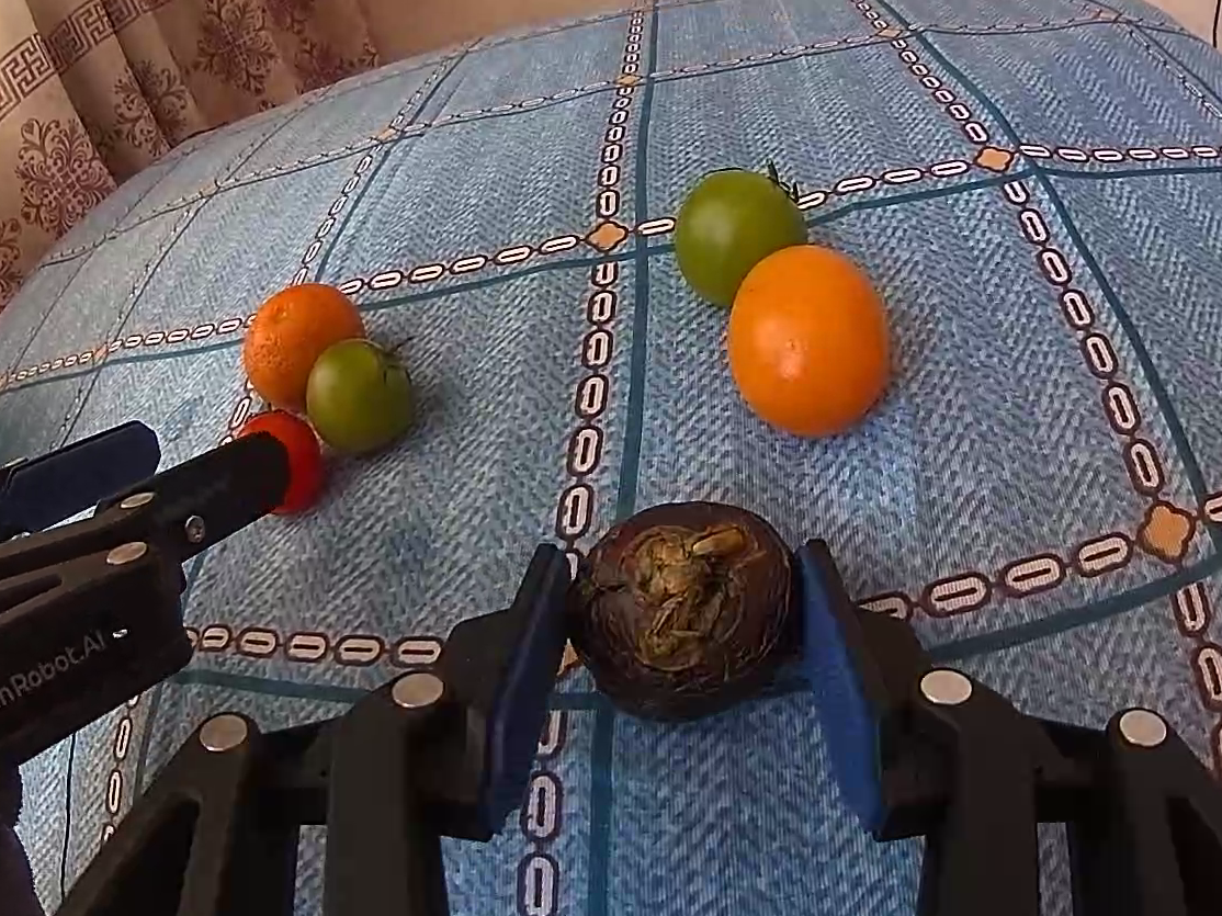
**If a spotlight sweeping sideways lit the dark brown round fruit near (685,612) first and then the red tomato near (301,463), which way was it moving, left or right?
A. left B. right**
A.

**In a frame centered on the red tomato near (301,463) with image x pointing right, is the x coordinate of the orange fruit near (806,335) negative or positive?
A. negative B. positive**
B.

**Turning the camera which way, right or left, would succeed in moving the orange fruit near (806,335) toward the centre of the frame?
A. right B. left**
A.

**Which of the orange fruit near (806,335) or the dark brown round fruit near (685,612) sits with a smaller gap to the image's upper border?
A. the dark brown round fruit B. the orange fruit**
B.

